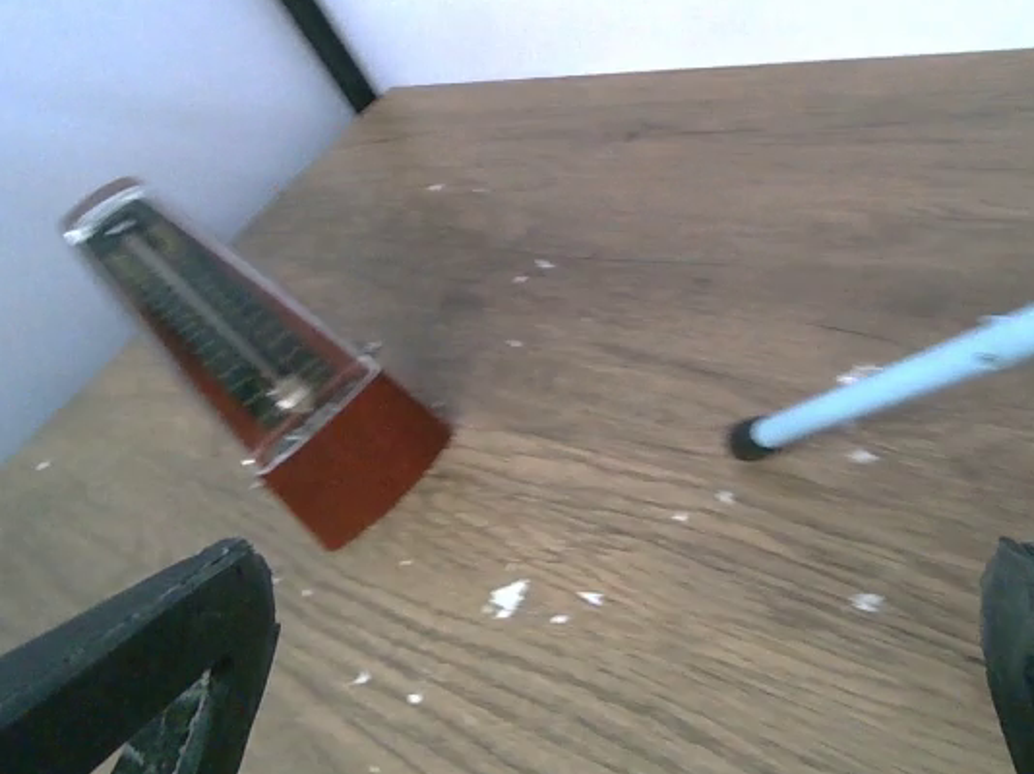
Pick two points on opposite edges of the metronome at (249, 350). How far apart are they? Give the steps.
Physical span ~ 20.7 cm
Opposite edges: (93, 194), (397, 498)
Apparent span = sqrt((397 - 93)**2 + (498 - 194)**2) = 430 px
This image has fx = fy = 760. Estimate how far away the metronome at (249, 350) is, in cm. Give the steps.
Distance from the camera = focal length * physical span / apparent span = 760 * 20.7 / 430 = 36.6 cm
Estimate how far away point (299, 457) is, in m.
0.379
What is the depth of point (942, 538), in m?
0.301
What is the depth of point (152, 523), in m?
0.480
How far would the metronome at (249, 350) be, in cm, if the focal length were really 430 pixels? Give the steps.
Distance from the camera = focal length * physical span / apparent span = 430 * 20.7 / 430 = 20.7 cm
